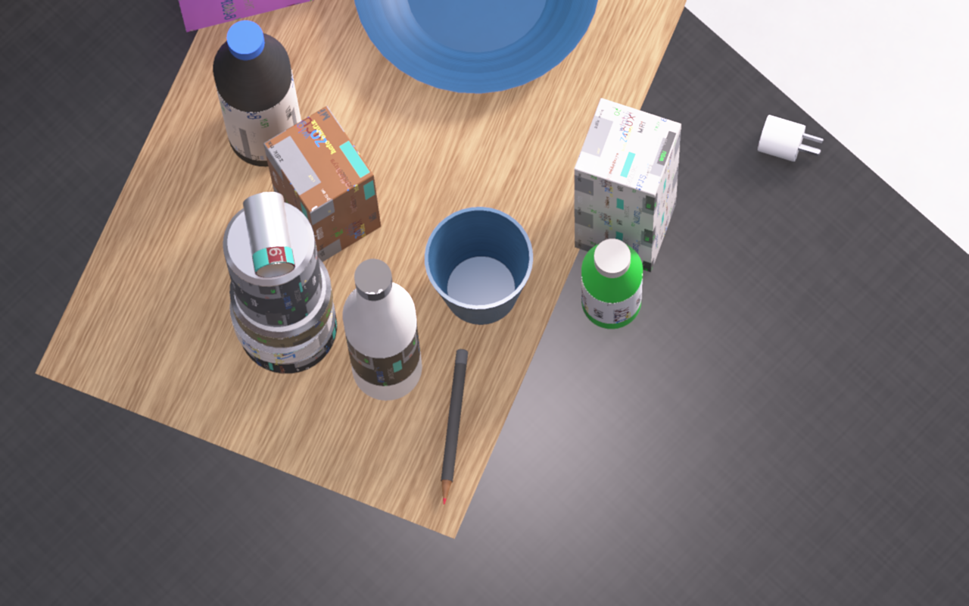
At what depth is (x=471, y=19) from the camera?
10.876 ft

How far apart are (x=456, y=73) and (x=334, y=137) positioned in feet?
0.592

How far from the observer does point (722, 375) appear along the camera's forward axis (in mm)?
3205

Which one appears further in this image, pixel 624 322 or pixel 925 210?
pixel 925 210

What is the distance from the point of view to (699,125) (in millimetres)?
3281

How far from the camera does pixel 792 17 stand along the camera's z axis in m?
4.271

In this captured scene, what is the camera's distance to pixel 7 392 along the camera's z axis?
10.548ft

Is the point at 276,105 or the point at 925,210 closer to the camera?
the point at 276,105

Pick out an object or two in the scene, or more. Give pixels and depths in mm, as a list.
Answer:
- bottle [254, 90]: 3130 mm
- box [325, 181]: 3138 mm

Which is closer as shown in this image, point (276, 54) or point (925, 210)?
point (276, 54)

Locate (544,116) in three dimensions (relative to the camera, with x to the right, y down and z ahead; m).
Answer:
(0.053, -0.164, 3.287)

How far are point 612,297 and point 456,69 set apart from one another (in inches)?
11.03

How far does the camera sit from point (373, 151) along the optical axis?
3280 mm

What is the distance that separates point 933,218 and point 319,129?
1.217 metres

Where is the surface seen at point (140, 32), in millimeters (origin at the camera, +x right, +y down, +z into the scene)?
(-305, -239, 3323)

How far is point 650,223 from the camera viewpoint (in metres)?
3.125

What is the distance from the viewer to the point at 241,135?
3.218m

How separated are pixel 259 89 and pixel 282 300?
0.194 metres
